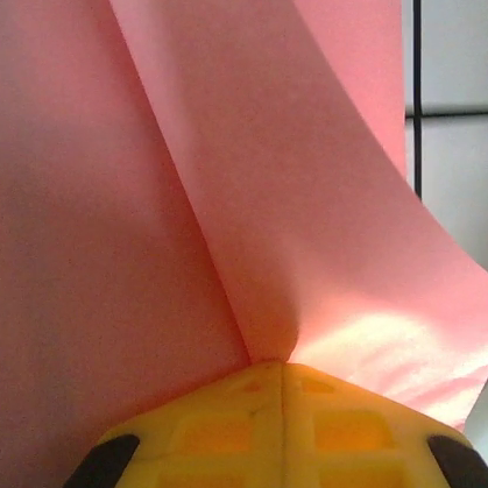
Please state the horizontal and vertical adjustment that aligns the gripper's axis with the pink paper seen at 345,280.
right: 13 millimetres, then up: 23 millimetres

